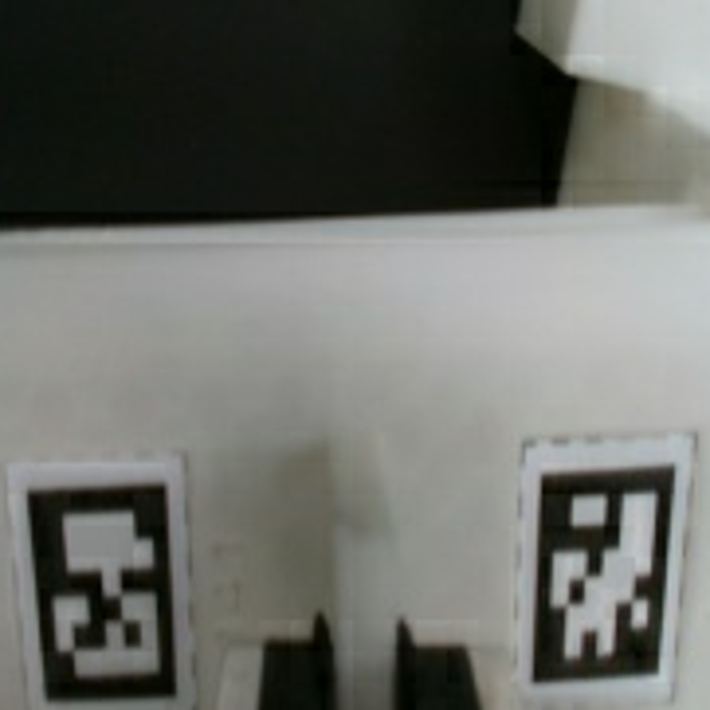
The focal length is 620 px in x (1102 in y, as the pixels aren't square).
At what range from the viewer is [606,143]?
127 millimetres

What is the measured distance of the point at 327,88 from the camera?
0.456ft

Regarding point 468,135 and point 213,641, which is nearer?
point 213,641

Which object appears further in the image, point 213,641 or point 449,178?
point 449,178

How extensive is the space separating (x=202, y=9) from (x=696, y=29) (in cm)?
9.5

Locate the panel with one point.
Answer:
[315,362]

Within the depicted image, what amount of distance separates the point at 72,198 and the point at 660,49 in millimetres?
122

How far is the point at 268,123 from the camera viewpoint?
14.0 cm

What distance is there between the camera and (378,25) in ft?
0.449

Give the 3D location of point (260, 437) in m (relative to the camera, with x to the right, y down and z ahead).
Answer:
(-0.017, 0.008, 0.111)

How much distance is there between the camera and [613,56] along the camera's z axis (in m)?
0.110

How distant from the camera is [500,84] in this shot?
0.463 ft

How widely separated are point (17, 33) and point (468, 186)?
102 mm

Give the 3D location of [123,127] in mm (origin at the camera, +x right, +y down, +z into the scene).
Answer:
(-52, -29, 138)

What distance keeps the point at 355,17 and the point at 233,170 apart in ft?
0.110

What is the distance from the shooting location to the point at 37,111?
13.6cm

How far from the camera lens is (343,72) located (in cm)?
13.8
